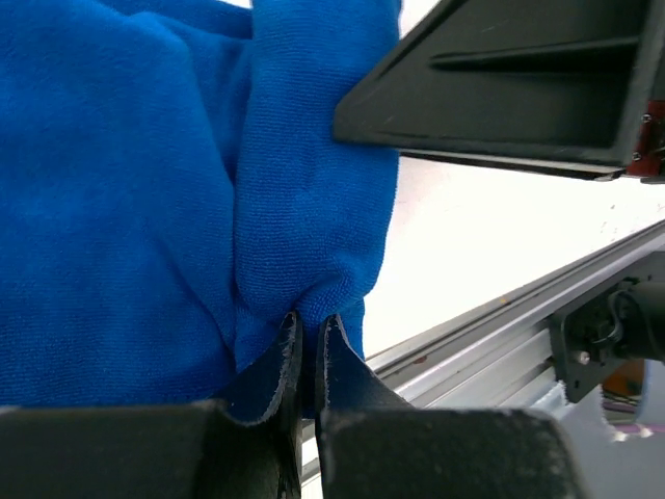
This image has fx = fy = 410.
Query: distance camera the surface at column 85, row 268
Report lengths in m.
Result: 0.131 metres
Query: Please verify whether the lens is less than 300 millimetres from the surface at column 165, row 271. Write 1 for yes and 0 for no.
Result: 1
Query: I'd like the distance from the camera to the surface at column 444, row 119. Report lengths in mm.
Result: 110 millimetres
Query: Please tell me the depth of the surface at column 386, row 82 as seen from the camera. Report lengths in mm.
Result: 119 millimetres
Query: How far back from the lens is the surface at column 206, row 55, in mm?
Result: 148 millimetres
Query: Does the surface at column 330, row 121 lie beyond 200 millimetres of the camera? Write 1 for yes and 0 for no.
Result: 0
